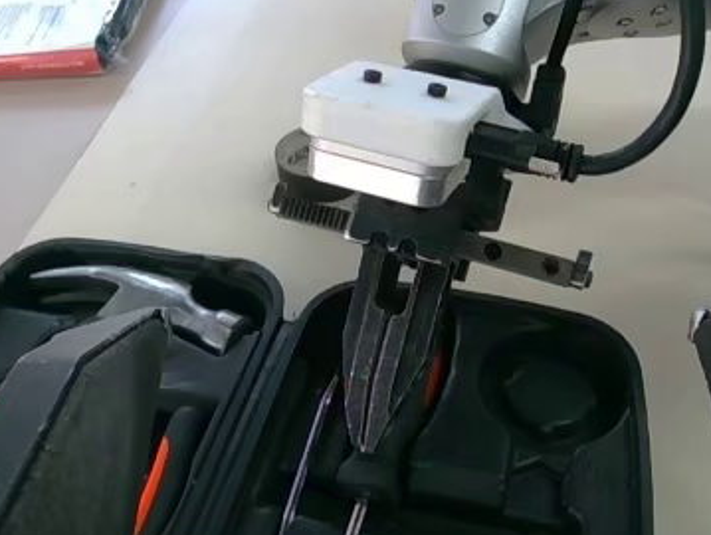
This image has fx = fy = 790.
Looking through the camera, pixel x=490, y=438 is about 28.3 cm away.
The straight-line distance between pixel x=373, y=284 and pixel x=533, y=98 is 8.2 cm.
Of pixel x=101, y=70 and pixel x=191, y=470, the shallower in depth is pixel x=191, y=470.
